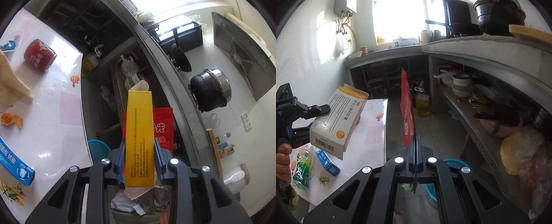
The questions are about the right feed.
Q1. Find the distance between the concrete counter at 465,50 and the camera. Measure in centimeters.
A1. About 28.6 centimeters.

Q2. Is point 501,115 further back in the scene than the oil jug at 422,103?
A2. No.

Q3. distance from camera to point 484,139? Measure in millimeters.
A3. About 413 millimeters.

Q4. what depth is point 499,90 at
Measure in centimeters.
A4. About 50.1 centimeters.

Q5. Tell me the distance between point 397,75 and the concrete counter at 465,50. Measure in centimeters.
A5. About 134.8 centimeters.

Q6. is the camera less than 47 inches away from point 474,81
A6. Yes.

